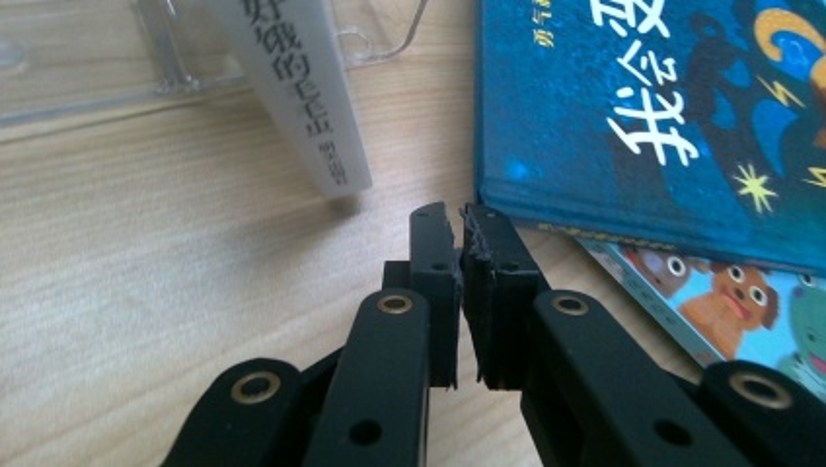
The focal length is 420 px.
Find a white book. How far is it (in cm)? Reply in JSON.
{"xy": [293, 88], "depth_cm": 7.6}
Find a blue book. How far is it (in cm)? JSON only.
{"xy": [663, 117], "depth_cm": 15.2}
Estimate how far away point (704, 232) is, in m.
0.138
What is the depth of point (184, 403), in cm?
10.7
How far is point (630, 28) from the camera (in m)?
0.168
